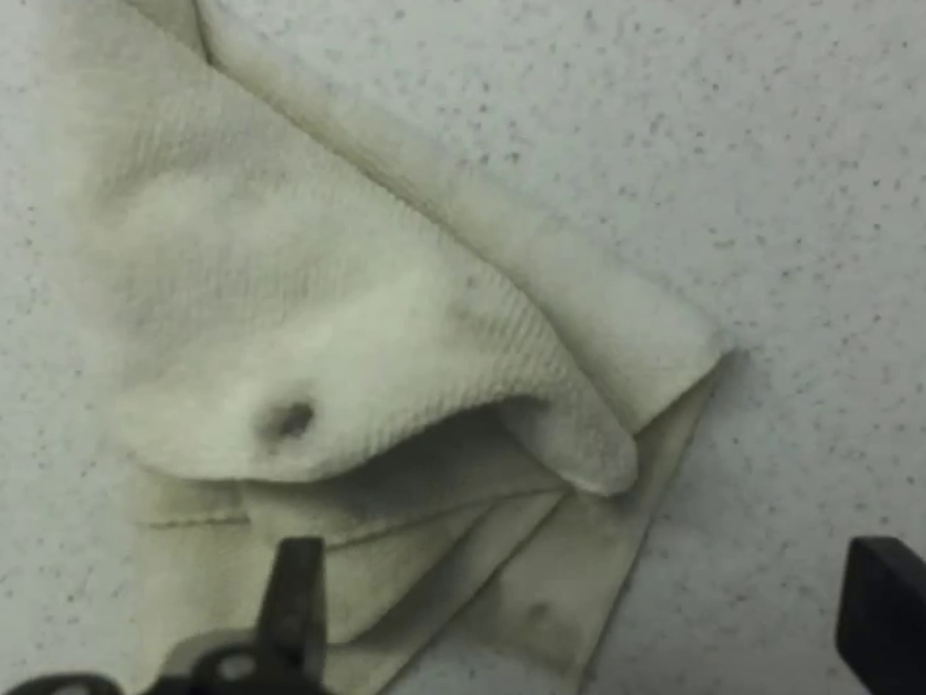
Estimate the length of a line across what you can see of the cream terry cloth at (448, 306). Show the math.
True size ≈ 12.3 cm
Edges: (112, 350), (652, 281)
Apparent size = √((652 - 112)² + (350 - 281)²) = 544 px
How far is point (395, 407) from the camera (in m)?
0.176
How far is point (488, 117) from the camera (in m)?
0.222
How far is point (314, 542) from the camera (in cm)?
15.2
